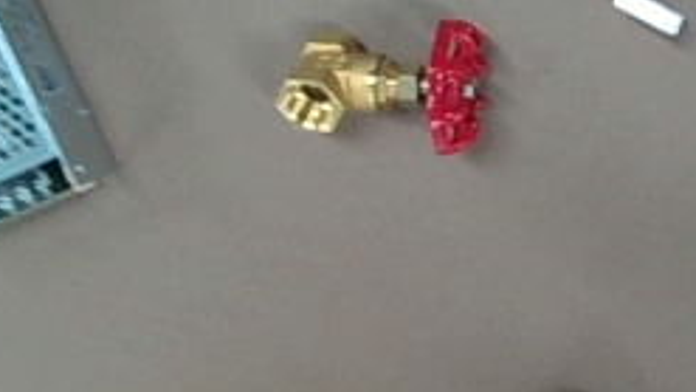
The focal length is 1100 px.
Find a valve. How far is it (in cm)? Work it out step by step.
Position in the image: (339, 77)
Endpoints: (301, 61), (481, 92)
Size in the image = √((481 - 301)² + (92 - 61)²) = 183 px
Real size ≈ 7.0 cm
Depth = focal length × real size / size in the image = 1100 × 7.0 / 183 = 42.1 cm
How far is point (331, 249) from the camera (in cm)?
45.7
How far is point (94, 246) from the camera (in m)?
0.464
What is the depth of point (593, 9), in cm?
43.0
